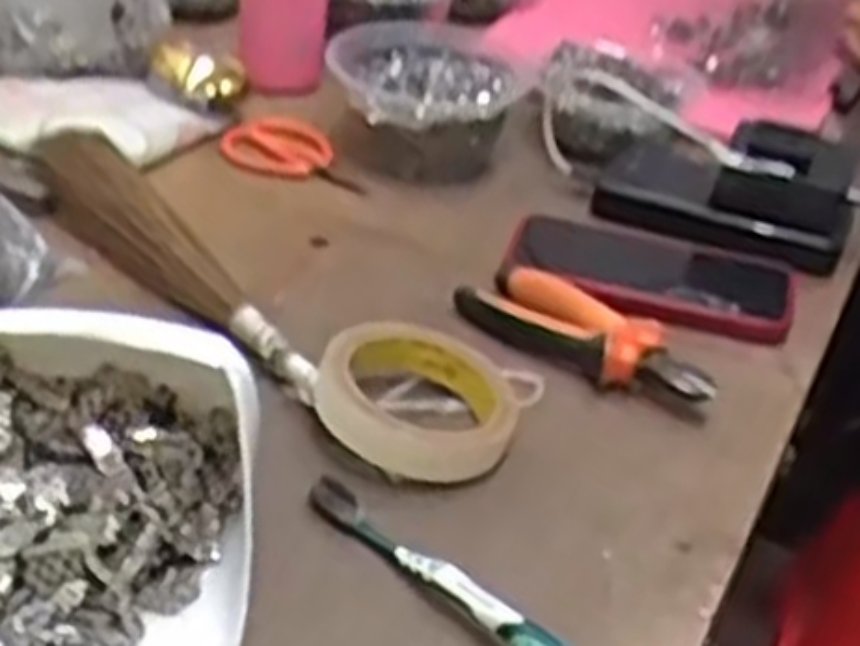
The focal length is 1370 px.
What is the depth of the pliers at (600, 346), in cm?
74.3
